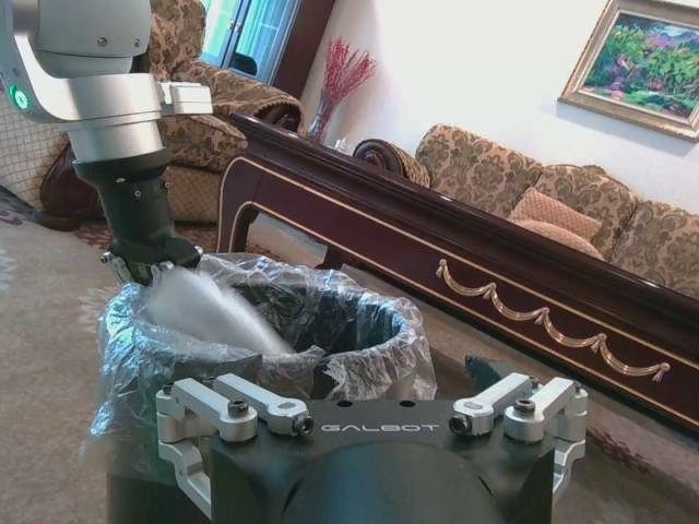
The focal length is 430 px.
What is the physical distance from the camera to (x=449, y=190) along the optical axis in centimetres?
266.8

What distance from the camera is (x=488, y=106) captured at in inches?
113.17

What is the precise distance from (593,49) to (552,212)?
1113 millimetres

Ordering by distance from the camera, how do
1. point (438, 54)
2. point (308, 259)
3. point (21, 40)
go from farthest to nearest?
1. point (438, 54)
2. point (308, 259)
3. point (21, 40)

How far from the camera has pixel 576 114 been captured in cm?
267.4

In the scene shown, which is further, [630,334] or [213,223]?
[213,223]

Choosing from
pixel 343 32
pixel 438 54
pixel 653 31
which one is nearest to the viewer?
pixel 653 31

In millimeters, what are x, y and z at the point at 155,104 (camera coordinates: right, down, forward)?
(-145, -124, 327)

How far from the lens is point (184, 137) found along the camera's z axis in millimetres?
1419

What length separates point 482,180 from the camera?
2.614 meters

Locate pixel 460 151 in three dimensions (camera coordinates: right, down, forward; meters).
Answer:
(0.730, -0.716, 2.678)

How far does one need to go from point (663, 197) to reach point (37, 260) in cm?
305.8

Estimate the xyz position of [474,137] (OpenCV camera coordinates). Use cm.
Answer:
(81.7, -80.3, 266.8)

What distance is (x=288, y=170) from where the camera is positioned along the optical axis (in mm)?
1047

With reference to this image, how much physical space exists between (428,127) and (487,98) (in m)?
0.427

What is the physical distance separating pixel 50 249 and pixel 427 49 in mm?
2767

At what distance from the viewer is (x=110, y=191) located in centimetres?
32.4

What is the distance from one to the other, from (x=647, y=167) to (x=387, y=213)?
7.839ft

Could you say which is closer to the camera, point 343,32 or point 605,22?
point 605,22

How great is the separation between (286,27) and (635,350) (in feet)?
9.958

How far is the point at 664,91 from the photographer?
8.152 feet

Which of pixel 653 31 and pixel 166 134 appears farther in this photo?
pixel 653 31

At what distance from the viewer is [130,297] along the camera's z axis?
34.1 cm
